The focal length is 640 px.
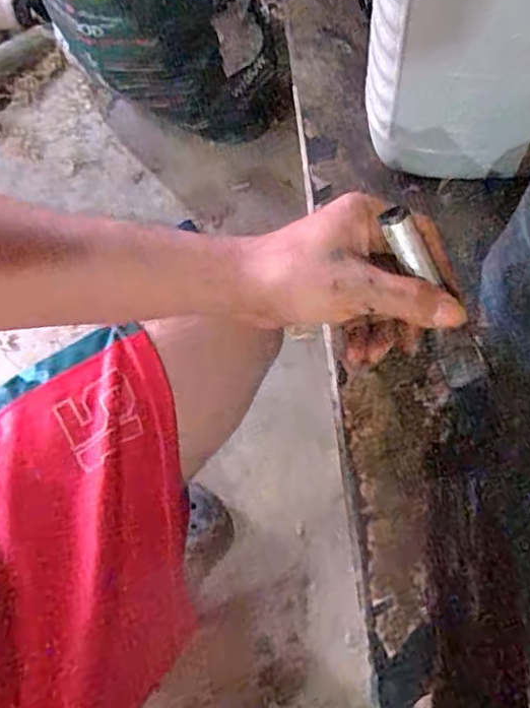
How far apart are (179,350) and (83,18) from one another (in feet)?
2.018

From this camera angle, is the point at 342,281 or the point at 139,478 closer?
the point at 342,281

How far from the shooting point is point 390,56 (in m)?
0.366

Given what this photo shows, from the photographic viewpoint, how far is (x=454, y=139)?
1.334 ft

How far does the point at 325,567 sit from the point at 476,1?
0.736 metres

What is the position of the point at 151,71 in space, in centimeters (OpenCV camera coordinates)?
(-18.4, -46.1, 99.5)

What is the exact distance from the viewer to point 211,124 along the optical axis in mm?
1110

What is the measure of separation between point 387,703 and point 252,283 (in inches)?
8.75

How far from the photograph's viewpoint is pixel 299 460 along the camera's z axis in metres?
0.948

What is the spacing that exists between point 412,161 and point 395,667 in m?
0.309

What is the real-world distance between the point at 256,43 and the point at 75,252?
2.636 ft

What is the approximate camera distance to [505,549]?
37.2cm

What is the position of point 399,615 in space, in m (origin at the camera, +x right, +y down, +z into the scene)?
(0.073, 0.135, 0.364)

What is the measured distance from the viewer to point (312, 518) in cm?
91.6

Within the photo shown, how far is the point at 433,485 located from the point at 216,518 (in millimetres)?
560

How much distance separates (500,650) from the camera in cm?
35.5

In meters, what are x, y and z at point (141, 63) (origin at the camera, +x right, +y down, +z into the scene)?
(-0.196, -0.464, 0.974)

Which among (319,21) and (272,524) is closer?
(319,21)

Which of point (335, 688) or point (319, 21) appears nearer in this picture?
point (319, 21)

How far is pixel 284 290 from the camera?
351 millimetres

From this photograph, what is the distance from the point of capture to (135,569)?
515 mm

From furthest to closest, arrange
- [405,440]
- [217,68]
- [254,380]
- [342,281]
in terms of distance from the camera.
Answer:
1. [217,68]
2. [254,380]
3. [405,440]
4. [342,281]

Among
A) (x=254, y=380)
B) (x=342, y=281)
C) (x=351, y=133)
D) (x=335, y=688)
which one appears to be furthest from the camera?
(x=335, y=688)
